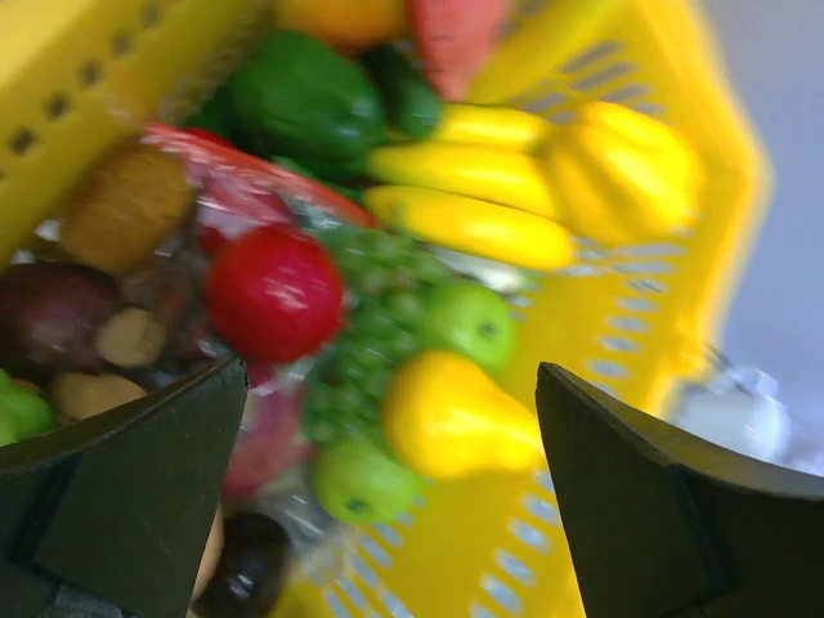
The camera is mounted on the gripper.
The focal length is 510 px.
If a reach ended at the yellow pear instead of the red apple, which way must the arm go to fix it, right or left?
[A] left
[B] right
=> A
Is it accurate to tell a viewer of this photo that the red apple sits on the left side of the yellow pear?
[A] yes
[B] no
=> A
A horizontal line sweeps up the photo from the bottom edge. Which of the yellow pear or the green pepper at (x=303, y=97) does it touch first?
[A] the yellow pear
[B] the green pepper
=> A
